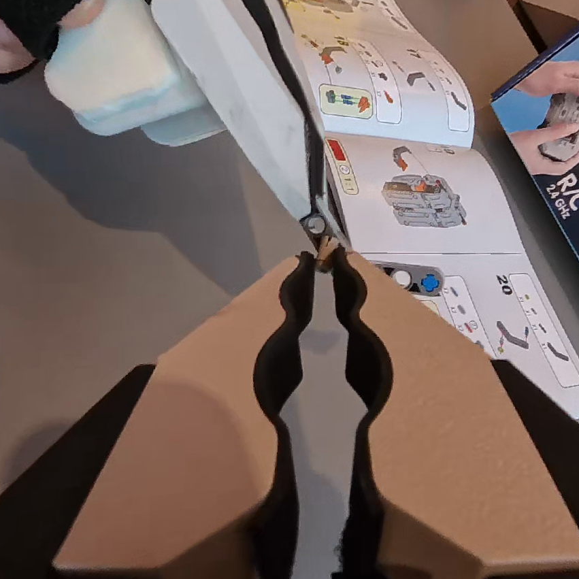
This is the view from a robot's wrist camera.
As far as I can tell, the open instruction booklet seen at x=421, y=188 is 309 millimeters from the camera.
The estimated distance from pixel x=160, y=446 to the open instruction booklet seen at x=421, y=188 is 260 millimeters.
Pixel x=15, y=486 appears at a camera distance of 76 millimeters.
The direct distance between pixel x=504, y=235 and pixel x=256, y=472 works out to 286 millimeters.
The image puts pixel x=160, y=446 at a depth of 81 millimeters.
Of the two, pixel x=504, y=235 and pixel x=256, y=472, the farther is pixel x=504, y=235.
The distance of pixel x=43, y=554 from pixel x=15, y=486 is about 13 millimeters.
